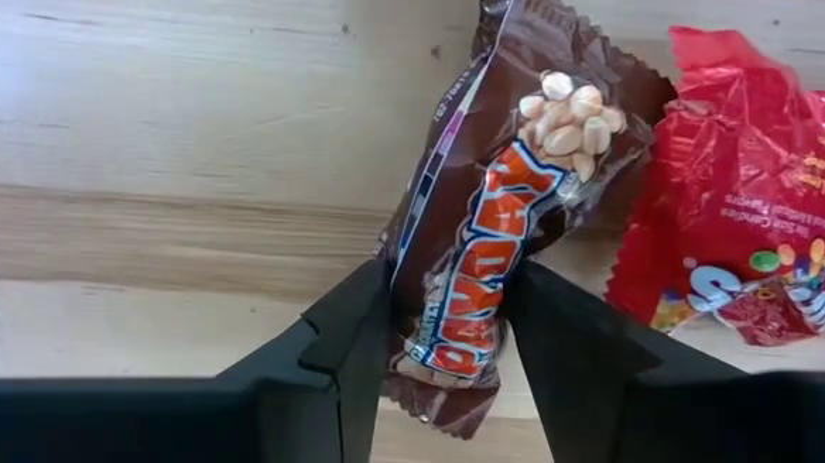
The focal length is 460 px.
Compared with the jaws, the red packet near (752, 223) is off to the right.
